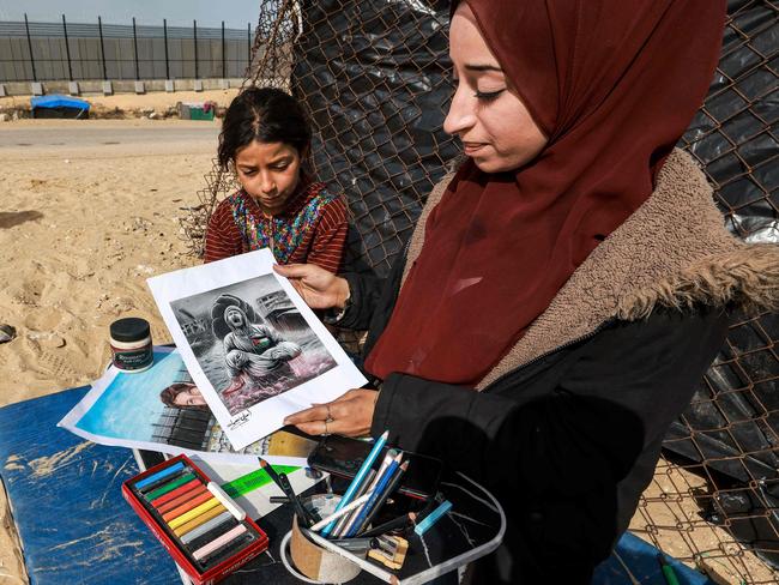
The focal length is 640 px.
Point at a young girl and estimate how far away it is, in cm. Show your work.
Position in the image: (275, 186)
Endpoints: (251, 88), (294, 260)
Apparent size = sqrt((294 - 251)^2 + (260 - 88)^2) = 177 px
True size ≈ 35.7 cm
Depth = focal length * true size / apparent size = 640 * 35.7 / 177 = 129.1 cm
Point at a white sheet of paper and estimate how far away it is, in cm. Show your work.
Position in the image: (251, 344)
Endpoints: (179, 270), (311, 404)
Apparent size = sqrt((311 - 179)^2 + (404 - 270)^2) = 188 px
True size ≈ 27.0 cm
Depth = focal length * true size / apparent size = 640 * 27.0 / 188 = 91.9 cm
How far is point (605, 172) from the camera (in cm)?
69.4
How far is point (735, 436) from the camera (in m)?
1.483
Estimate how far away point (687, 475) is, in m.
1.597
